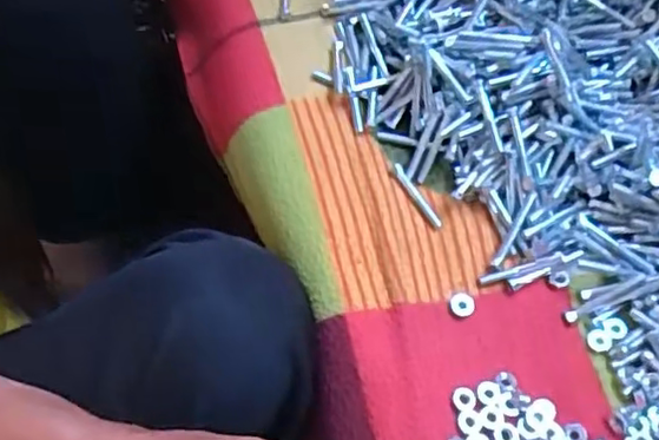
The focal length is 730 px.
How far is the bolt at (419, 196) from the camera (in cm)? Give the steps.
Endpoints: (392, 165), (441, 228)
Actual span ≈ 5.7 cm
Span in pixels = sqrt((441 - 392)^2 + (228 - 165)^2) = 80 px
Depth = focal length * actual span / span in pixels = 730 * 5.7 / 80 = 52.0 cm
